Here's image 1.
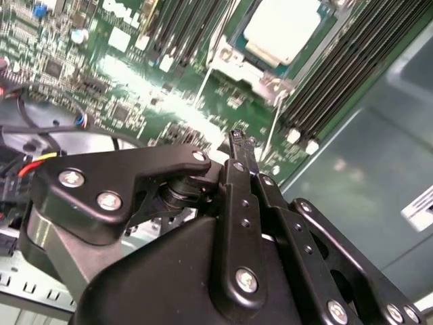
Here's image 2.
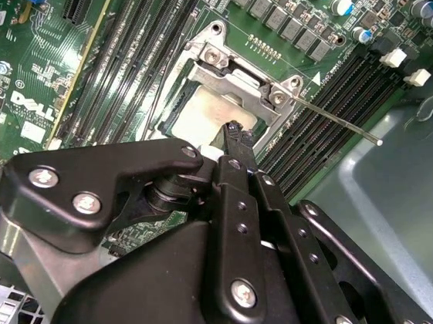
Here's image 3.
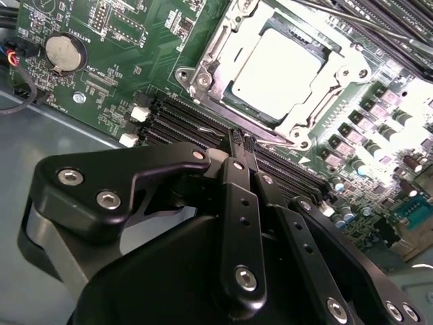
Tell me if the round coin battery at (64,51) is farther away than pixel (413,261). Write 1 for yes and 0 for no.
0
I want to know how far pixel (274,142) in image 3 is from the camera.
185mm
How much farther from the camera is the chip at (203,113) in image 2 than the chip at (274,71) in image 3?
28mm
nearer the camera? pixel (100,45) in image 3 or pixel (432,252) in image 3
pixel (100,45) in image 3
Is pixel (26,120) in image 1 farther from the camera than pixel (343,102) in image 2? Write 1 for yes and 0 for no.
1
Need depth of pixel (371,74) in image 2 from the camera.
179mm
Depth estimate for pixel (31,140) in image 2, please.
195mm
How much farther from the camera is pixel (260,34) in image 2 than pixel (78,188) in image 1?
99mm
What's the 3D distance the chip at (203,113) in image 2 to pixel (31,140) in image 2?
115mm
